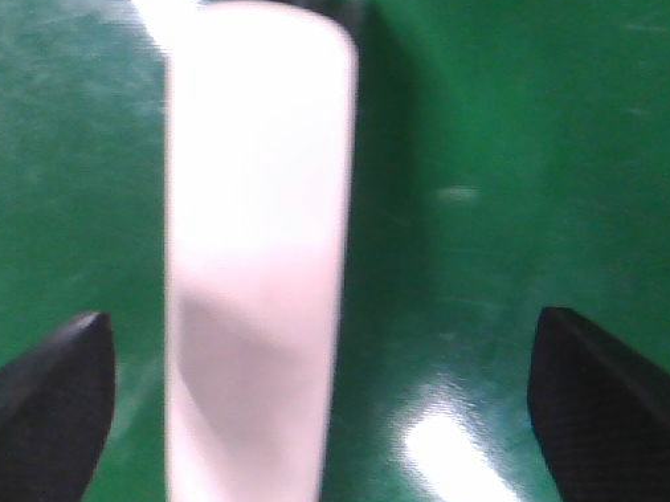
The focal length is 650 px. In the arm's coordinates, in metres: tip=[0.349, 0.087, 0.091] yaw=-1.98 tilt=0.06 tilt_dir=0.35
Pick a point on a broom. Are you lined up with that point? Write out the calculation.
Broom: at (258, 229)
Where the gripper would land: (327, 292)
Offset right in the image: about -0.015 m
Offset up in the image: about 0.014 m
Image right, in the arm's axes = (cos(yaw), sin(yaw)) = (cos(-1.98), sin(-1.98)) = (-0.398, -0.917)
Image up, in the arm's axes = (-sin(yaw), cos(yaw)) = (0.917, -0.398)
Move = offset right * image right + offset up * image up = -0.015 * (-0.398, -0.917) + 0.014 * (0.917, -0.398) = (0.019, 0.008) m
New position = tip + move = (0.349, 0.087) + (0.019, 0.008) = (0.368, 0.095) m
Length of the move = sqrt(0.019^2 + 0.008^2) = 0.021 m
Lined up (within 0.02 m)? 0.021 >= 0.02, so no
